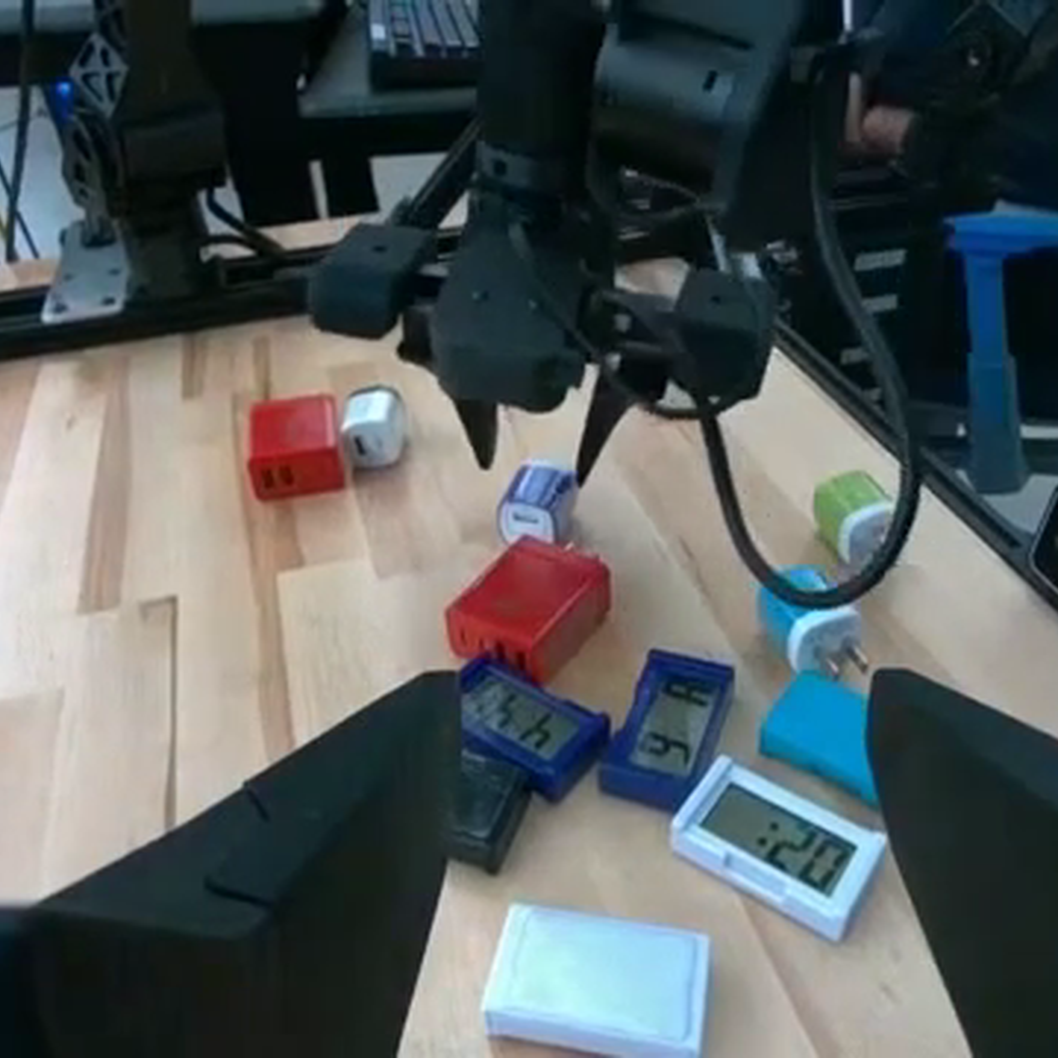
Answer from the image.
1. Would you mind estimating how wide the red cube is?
Approximately 62 mm.
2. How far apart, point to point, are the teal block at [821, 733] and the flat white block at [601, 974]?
Approximately 119 mm.
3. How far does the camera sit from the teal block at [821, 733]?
Approximately 341 mm.
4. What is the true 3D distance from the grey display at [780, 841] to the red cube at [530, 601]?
Approximately 134 mm.
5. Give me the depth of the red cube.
Approximately 381 mm.
